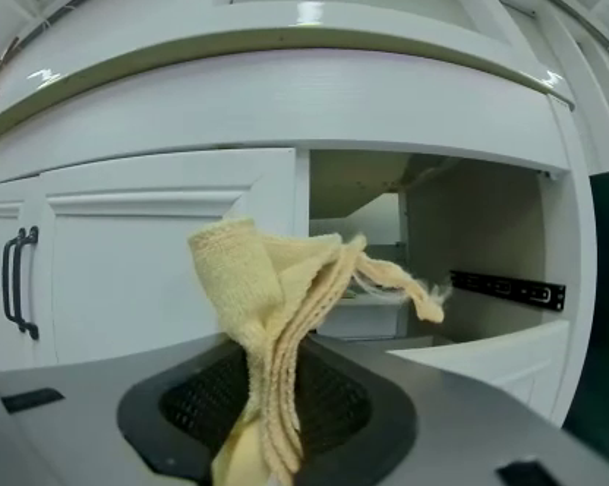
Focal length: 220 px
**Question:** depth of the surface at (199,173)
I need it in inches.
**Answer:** Looking through the camera, the surface at (199,173) is about 5.6 inches away.

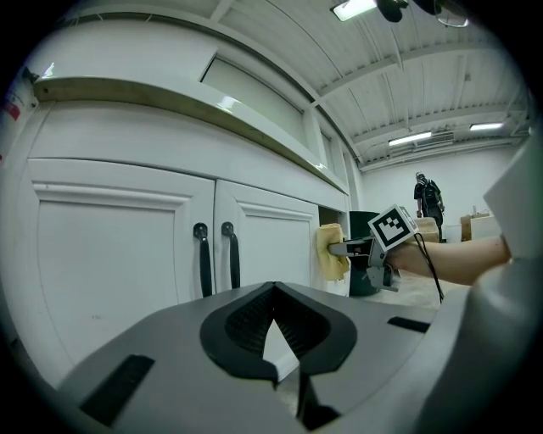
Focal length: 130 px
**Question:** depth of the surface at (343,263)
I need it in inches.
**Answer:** Looking through the camera, the surface at (343,263) is about 11.7 inches away.

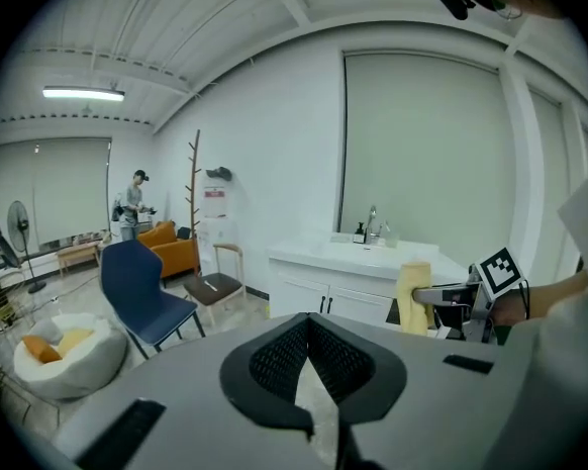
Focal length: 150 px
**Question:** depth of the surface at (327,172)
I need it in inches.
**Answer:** Looking through the camera, the surface at (327,172) is about 42.9 inches away.

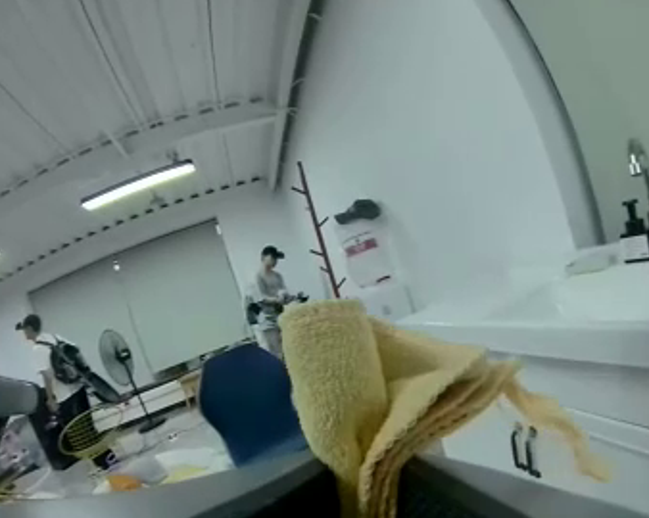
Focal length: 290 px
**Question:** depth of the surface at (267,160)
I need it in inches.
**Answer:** Looking through the camera, the surface at (267,160) is about 170.6 inches away.

